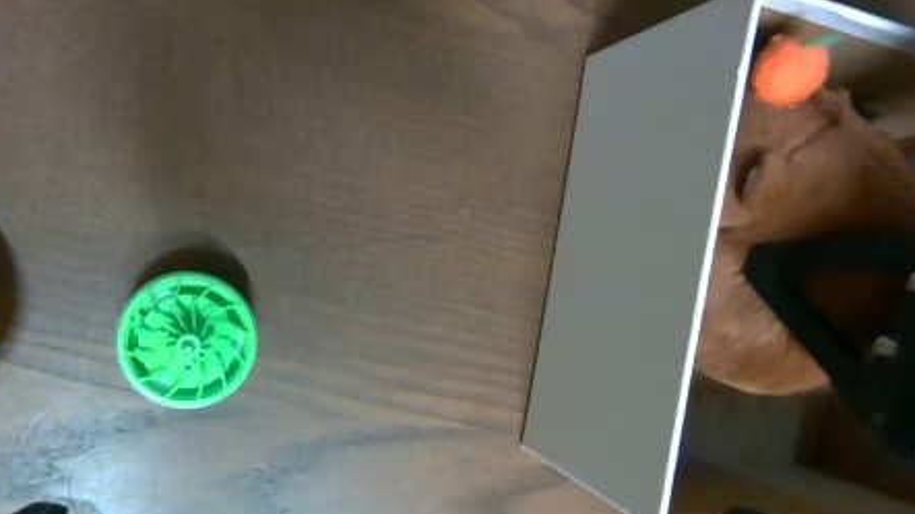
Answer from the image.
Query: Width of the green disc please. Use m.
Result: The green disc: about 0.051 m.
